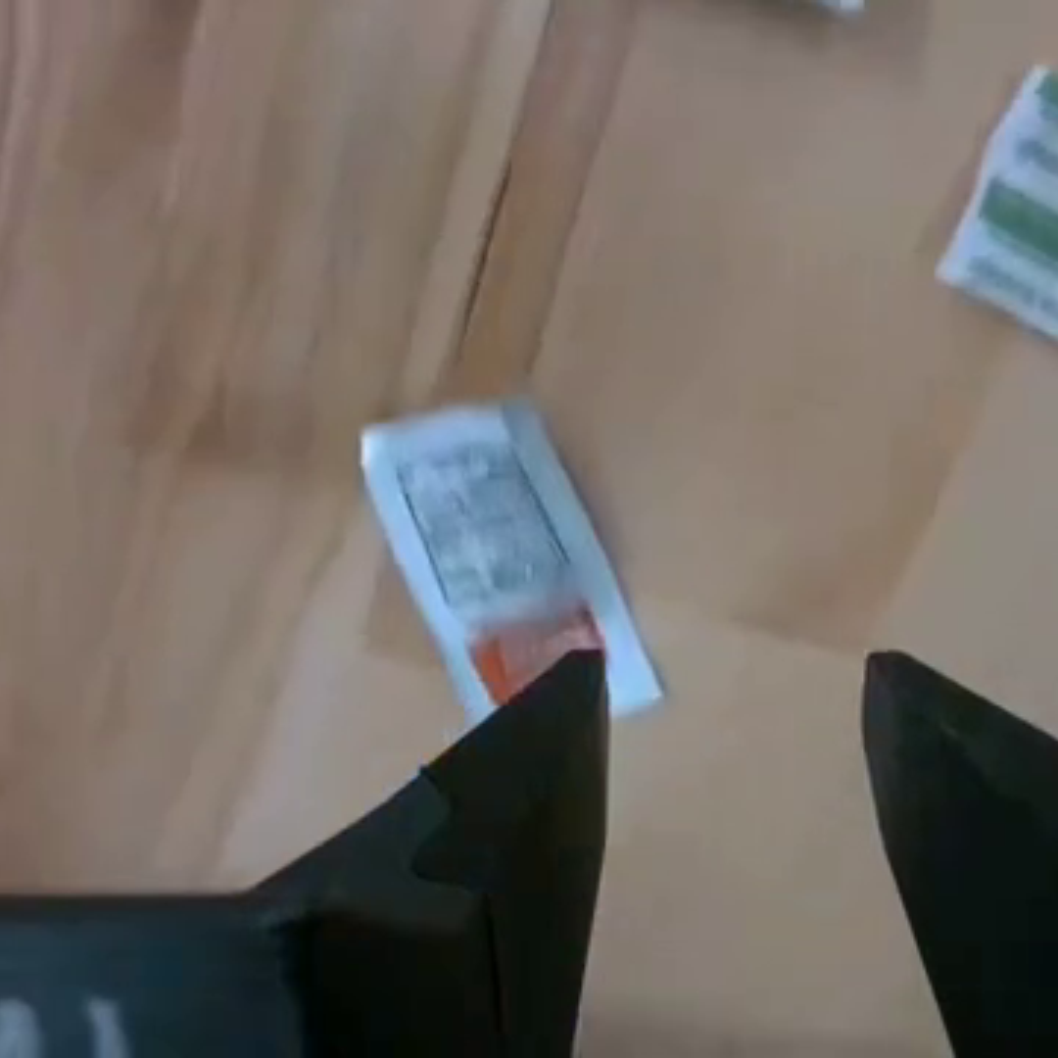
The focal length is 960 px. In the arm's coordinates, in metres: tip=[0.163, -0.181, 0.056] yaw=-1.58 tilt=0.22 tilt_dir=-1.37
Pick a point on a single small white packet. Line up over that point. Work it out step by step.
Single small white packet: pixel (498, 553)
Spot straight below the gripper: (647, 550)
Error right in the image ≈ -0.025 m
Error up in the image ≈ 0.001 m
Image right, in the arm's axes = (cos(yaw), sin(yaw)) = (cos(-1.58), sin(-1.58)) = (-0.009, -1.000)
Image up, in the arm's axes = (-sin(yaw), cos(yaw)) = (1.000, -0.009)
Move = error right × image right + error up × image up = -0.025 × (-0.009, -1.000) + 0.001 × (1.000, -0.009) = (0.001, 0.025) m
New position = tip + move = (0.163, -0.181) + (0.001, 0.025) = (0.164, -0.156) m
Length of the move = √(0.001² + 0.025²) = 0.025 m
Already lined up (within 0.02 m)? 0.025 ≥ 0.02, so no
